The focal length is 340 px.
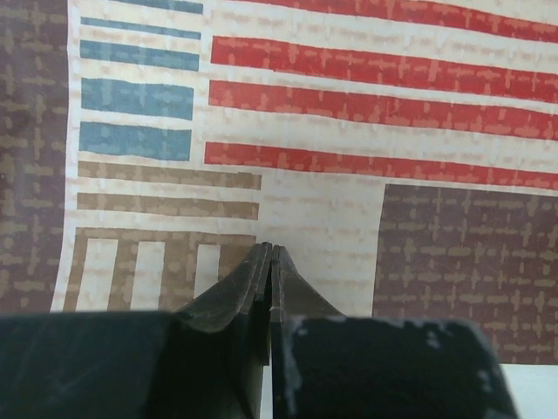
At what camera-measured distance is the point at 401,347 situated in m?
0.032

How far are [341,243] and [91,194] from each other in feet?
0.407

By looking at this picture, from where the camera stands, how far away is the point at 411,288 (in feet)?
0.585

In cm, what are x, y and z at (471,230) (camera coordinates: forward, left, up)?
(17.8, -10.7, -0.5)

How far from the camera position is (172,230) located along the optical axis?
0.549 feet

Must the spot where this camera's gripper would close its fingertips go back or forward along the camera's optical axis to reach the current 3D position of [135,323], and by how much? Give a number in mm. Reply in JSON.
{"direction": "back", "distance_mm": 115}

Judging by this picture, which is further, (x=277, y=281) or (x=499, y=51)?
(x=499, y=51)

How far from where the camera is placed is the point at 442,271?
0.586 ft

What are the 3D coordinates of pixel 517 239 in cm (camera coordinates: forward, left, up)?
(18.1, -13.5, -1.0)

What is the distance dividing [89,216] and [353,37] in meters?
0.155

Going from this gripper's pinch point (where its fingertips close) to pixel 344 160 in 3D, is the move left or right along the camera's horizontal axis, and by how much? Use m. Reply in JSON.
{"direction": "right", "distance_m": 0.041}

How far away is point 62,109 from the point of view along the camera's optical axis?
0.157 meters

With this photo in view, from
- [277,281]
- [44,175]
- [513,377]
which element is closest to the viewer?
[277,281]

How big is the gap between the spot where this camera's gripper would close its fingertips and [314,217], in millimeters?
39

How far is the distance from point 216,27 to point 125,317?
0.159 metres

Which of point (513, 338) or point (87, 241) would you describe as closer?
point (87, 241)

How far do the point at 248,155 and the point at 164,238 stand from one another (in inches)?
2.26

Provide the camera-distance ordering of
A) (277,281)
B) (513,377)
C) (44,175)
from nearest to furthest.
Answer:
(277,281), (44,175), (513,377)

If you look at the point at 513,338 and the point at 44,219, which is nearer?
the point at 44,219

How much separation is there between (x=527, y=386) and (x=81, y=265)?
0.802ft

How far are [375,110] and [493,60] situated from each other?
68mm

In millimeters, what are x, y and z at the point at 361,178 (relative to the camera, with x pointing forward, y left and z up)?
(171, -45, 21)

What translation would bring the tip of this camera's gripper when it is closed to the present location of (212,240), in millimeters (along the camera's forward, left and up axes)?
(20, 25, 6)

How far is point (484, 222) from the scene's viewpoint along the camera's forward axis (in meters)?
0.179

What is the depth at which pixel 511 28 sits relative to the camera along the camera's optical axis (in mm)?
170

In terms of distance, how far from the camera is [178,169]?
0.165 metres

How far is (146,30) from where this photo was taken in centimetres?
15.5
